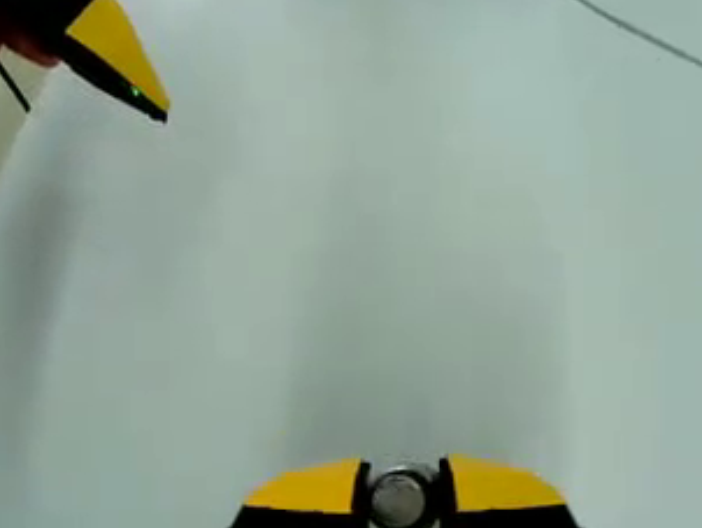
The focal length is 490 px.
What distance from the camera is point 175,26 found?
0.867 feet

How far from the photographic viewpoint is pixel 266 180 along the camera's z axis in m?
0.200

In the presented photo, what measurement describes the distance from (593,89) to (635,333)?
112 millimetres

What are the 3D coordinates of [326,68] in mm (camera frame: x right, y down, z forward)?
(-13, -93, 221)

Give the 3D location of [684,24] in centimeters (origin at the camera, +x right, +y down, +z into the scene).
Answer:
(17.7, -12.8, 19.5)

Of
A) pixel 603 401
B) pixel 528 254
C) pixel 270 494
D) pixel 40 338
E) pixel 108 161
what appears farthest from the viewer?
pixel 108 161

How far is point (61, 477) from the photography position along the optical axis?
0.164m

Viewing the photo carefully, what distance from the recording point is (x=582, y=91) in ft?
0.620

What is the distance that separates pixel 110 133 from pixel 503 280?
209mm

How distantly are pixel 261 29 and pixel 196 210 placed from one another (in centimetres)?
11.5

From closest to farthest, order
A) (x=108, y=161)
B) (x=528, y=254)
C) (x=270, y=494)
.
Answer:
1. (x=270, y=494)
2. (x=528, y=254)
3. (x=108, y=161)

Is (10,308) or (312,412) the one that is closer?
(312,412)

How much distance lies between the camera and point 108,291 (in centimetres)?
19.4

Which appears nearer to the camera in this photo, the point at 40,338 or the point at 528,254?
the point at 528,254

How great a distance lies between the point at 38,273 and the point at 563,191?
241 mm

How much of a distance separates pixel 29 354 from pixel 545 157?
0.797 ft

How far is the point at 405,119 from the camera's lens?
0.654 feet

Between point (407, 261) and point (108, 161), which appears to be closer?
point (407, 261)

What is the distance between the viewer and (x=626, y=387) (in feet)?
0.460

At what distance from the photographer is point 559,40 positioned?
0.204 m

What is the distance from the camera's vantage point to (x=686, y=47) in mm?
189

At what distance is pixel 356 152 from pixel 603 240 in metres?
0.103

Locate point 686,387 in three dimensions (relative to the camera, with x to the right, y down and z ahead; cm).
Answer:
(11.2, 4.5, 13.4)
